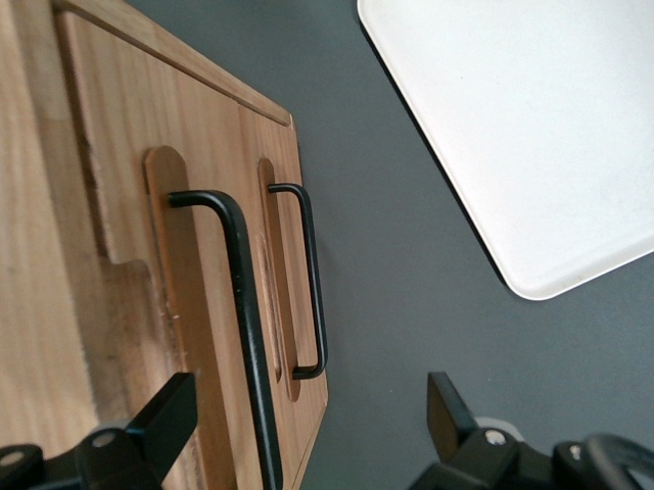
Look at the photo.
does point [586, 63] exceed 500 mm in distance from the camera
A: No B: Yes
A
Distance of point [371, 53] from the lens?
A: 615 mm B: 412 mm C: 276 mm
B
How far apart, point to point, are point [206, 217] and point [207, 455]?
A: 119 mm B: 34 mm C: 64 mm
A
